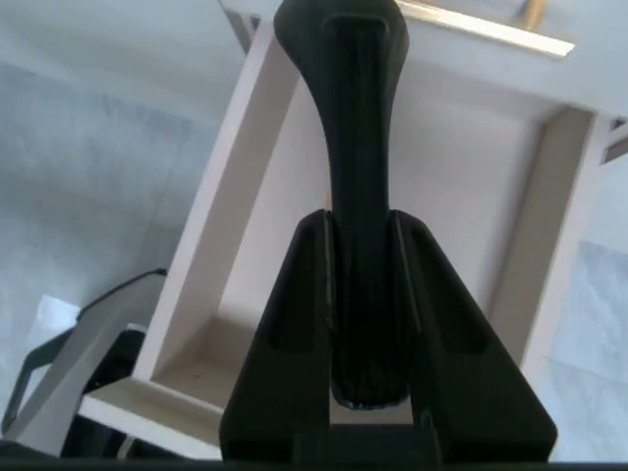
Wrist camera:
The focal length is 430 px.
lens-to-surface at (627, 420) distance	88.0 centimetres
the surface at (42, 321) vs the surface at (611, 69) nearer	the surface at (611, 69)
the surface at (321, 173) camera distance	56.4 centimetres
